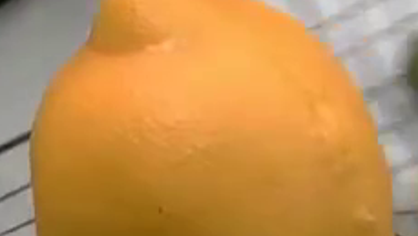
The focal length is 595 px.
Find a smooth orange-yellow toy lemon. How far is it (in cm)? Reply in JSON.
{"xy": [210, 205], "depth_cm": 6.8}
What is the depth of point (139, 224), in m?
0.070
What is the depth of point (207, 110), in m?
0.069
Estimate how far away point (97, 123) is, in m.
0.072
